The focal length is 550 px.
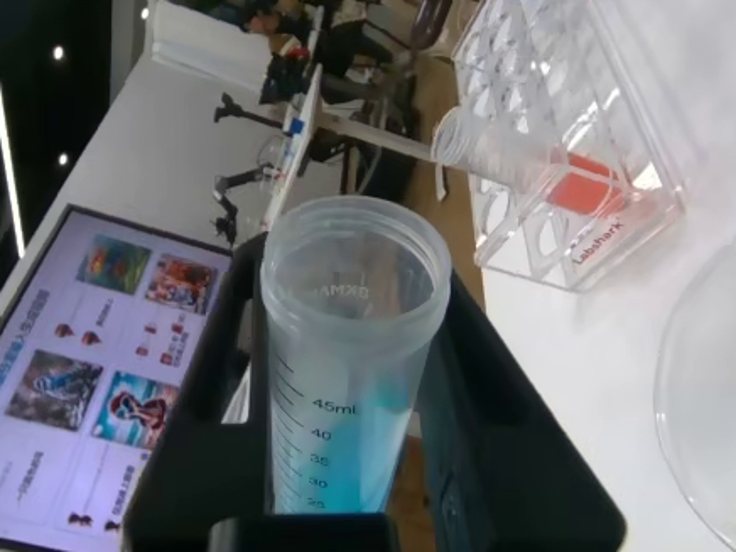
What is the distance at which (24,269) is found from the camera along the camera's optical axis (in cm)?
279.1

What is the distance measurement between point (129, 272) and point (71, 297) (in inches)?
14.26

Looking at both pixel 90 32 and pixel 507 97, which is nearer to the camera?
pixel 507 97

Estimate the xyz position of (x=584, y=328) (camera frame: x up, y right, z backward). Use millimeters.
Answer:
(-31, 126, -343)

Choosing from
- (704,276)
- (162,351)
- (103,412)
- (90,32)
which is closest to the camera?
(704,276)

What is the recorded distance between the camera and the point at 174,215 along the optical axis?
11.771ft

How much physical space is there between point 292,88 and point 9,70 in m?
2.613

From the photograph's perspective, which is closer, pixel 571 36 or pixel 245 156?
pixel 571 36

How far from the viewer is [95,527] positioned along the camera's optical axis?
2.325 meters

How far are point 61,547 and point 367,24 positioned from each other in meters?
3.660

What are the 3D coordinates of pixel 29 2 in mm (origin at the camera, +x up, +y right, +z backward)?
(2221, -2732, -4040)

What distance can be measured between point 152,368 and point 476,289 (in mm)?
1819

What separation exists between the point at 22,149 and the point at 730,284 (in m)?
5.300

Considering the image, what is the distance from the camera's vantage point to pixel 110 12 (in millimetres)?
4695

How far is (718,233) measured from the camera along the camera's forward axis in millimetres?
278

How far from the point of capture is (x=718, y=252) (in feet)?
0.901

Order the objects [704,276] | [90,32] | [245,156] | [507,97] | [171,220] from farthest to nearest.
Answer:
[90,32] > [245,156] > [171,220] > [507,97] > [704,276]

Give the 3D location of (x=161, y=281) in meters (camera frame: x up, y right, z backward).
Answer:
(-0.031, -1.239, -3.125)

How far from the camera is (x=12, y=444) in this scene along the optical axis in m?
2.334

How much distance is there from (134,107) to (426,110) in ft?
7.531

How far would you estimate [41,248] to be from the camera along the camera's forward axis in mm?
2884

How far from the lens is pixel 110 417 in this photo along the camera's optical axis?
2602 mm

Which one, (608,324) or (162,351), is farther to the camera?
(162,351)
